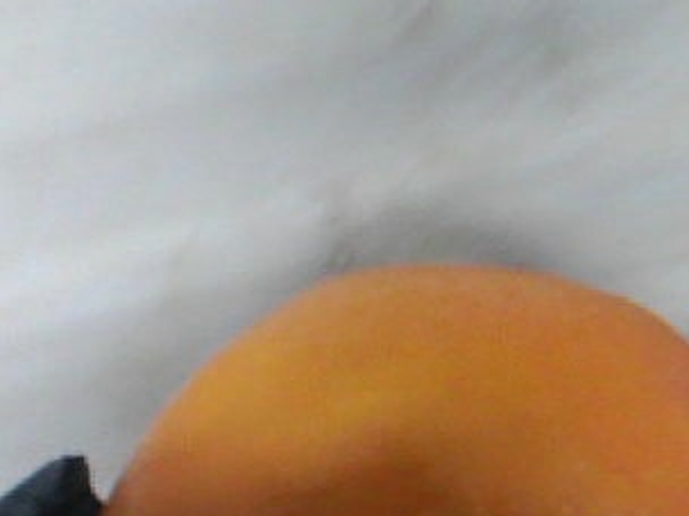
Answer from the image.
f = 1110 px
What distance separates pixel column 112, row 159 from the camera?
approximately 18.2 cm
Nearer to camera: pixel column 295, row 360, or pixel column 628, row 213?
pixel column 295, row 360
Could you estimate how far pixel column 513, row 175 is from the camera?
approximately 17.6 cm
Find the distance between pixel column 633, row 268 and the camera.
approximately 17.3 cm
